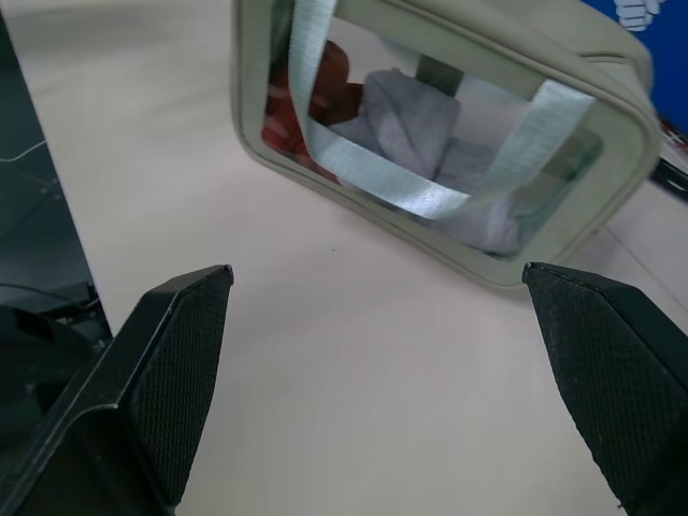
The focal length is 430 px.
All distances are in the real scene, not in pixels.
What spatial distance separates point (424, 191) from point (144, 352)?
9.38 inches

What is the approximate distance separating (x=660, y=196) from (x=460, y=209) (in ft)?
0.89

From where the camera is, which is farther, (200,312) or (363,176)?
(363,176)

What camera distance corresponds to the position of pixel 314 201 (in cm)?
32.7

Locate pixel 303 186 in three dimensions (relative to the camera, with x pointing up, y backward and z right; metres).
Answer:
(0.056, -0.333, -0.027)

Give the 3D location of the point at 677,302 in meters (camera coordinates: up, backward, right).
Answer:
(-0.036, -0.336, 0.272)

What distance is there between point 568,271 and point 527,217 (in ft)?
0.65

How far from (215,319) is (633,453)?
78 mm

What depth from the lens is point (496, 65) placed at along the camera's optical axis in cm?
20.1

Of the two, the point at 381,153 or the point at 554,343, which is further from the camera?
the point at 381,153

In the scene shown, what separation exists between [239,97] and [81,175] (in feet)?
0.43

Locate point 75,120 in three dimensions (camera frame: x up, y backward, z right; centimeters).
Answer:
(10.9, -33.6, -21.0)

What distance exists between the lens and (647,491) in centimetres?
6.3

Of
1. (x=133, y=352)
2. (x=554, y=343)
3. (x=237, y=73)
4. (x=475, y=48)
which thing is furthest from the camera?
(x=237, y=73)

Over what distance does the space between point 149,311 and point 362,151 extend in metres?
0.23

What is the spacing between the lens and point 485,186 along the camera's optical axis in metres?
0.24

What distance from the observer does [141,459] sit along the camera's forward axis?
0.06 meters

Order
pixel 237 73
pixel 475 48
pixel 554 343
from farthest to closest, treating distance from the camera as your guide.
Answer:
pixel 237 73 → pixel 475 48 → pixel 554 343

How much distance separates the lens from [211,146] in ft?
1.12

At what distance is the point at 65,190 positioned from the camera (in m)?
0.30

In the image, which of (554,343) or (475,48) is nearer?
(554,343)

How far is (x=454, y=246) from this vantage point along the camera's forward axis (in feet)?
1.00

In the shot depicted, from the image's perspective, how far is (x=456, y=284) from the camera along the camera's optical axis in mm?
308
